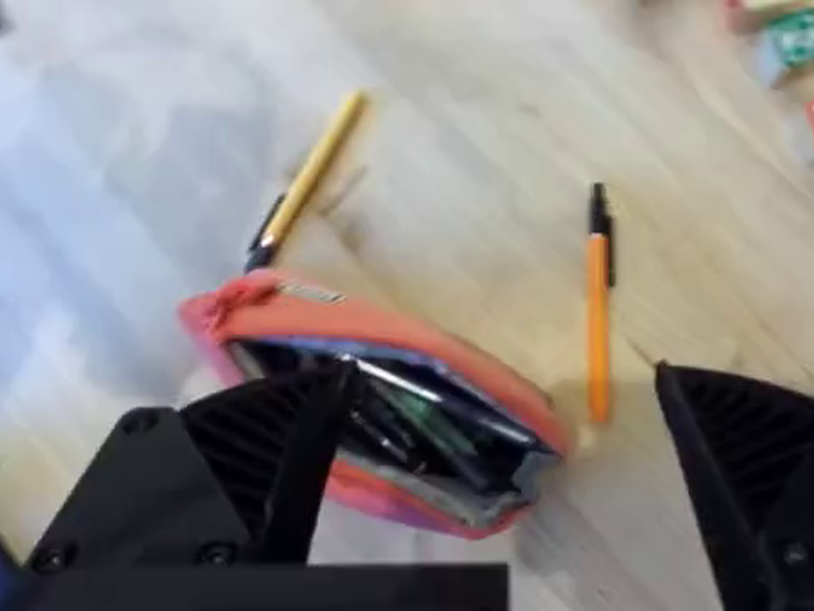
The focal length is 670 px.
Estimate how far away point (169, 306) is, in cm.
43.3
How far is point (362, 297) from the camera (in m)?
0.421
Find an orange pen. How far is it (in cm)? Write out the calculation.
Position in the image: (598, 251)
Edges: (600, 184), (600, 422)
Size in pixels = 422 - 184 = 238 px
True size ≈ 14.5 cm
Depth = focal length × true size / size in pixels = 670 × 14.5 / 238 = 40.8 cm
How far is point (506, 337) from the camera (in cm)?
41.1
